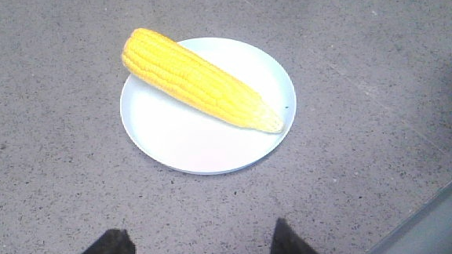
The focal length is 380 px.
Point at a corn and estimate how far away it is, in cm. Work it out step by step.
Position in the image: (156, 59)
Edges: (126, 42), (280, 130)
Size in the image = √((280 - 126)² + (130 - 42)²) = 177 px
Real size ≈ 18.0 cm
Distance from the camera = focal length · real size / size in the image = 380 · 18.0 / 177 = 38.6 cm
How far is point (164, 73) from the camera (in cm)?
38.4
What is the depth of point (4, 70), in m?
0.465
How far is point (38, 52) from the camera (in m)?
0.479
